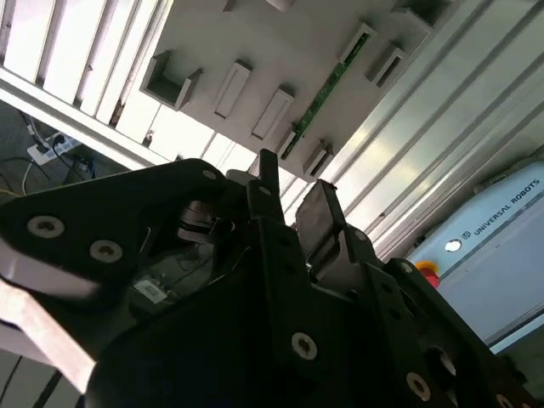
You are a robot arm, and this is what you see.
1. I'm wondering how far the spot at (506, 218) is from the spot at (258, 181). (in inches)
Straight line: 13.5 inches.
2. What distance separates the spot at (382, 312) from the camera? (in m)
Estimated at 0.084 metres.
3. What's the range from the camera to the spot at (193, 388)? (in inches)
Looks like 2.2 inches.
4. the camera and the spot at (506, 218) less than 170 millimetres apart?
No
